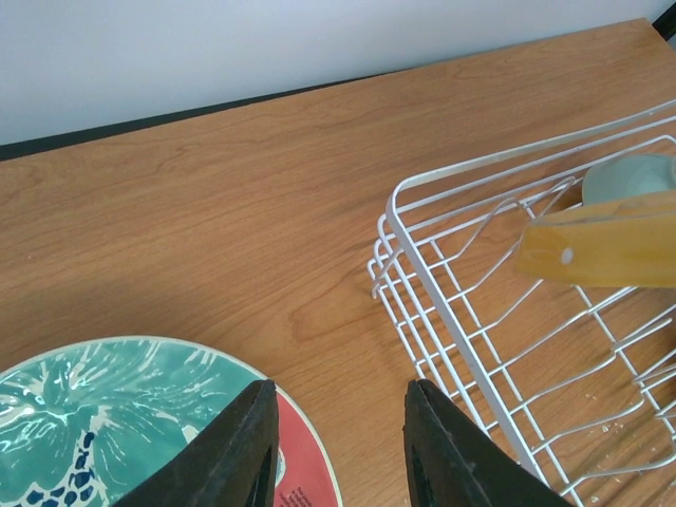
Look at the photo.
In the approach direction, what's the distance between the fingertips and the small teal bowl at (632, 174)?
Roughly 28.8 cm.
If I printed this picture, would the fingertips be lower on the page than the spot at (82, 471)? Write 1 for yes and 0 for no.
0.
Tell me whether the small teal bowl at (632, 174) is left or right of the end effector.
Should be right.
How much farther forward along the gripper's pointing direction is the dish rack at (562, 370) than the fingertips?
Roughly 20.3 cm.
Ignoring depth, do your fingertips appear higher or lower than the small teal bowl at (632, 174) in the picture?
The fingertips are lower in the picture.
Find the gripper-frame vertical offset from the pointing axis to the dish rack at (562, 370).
Go 16.1 cm down.
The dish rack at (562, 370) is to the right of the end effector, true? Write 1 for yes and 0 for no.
1
